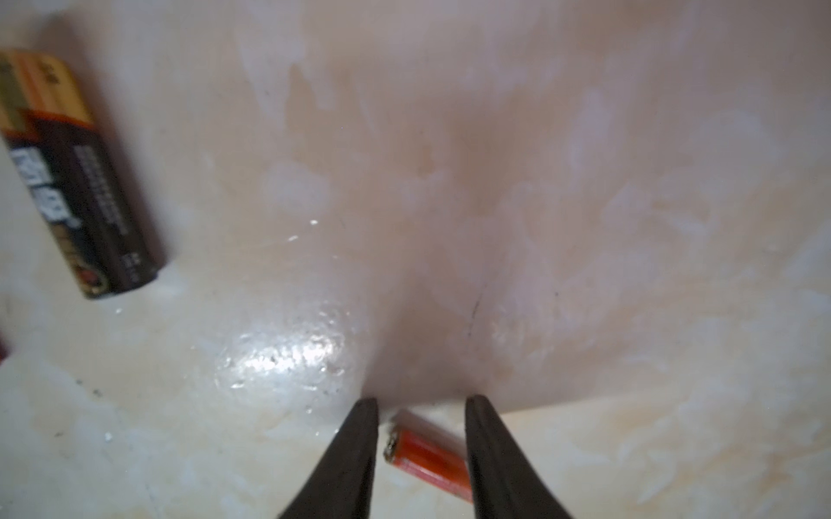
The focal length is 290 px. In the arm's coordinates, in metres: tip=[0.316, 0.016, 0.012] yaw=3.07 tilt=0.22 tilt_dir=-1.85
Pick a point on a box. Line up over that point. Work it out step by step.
Box: pixel (76, 180)
Going straight down, the gripper lands at: (419, 413)
Error right in the image ≈ -0.078 m
Error up in the image ≈ 0.071 m
Image right, in the arm's axes = (cos(yaw), sin(yaw)) = (cos(3.07), sin(3.07)) = (-0.997, 0.072)
Image up, in the arm's axes = (-sin(yaw), cos(yaw)) = (-0.072, -0.997)
Move = error right × image right + error up × image up = -0.078 × (-0.997, 0.072) + 0.071 × (-0.072, -0.997) = (0.073, -0.076) m
Target = tip + move = (0.316, 0.016) + (0.073, -0.076) = (0.389, -0.060) m
Length of the move = √(0.073² + (-0.076)²) = 0.105 m
Already lined up (within 0.02 m)? 0.105 ≥ 0.02, so no
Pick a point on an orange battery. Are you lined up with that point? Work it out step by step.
Orange battery: pixel (427, 459)
Going straight down, the gripper lands at: (419, 413)
Error right in the image ≈ 0.002 m
Error up in the image ≈ -0.014 m
Image right, in the arm's axes = (cos(yaw), sin(yaw)) = (cos(3.07), sin(3.07)) = (-0.997, 0.072)
Image up, in the arm's axes = (-sin(yaw), cos(yaw)) = (-0.072, -0.997)
Move = error right × image right + error up × image up = 0.002 × (-0.997, 0.072) + (-0.014) × (-0.072, -0.997) = (-0.001, 0.014) m
Target = tip + move = (0.316, 0.016) + (-0.001, 0.014) = (0.315, 0.030) m
Length of the move = √((-0.001)² + 0.014²) = 0.014 m
Lined up (within 0.02 m)? 0.014 < 0.02, so yes
